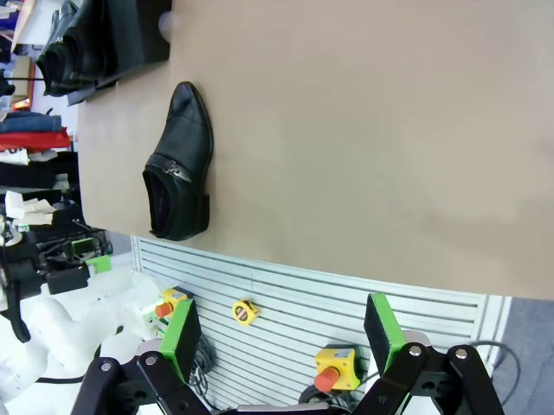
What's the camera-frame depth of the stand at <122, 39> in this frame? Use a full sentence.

Looking through the camera, the stand at <122, 39> is about 0.521m away.

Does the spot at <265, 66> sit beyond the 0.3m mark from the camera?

yes

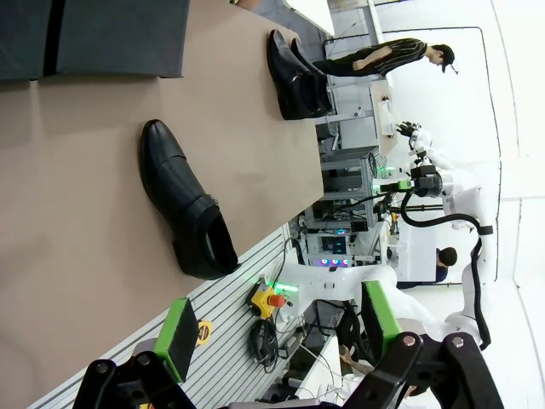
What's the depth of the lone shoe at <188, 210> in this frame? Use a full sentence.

Looking through the camera, the lone shoe at <188, 210> is about 0.444m away.

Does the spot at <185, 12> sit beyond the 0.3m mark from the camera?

yes

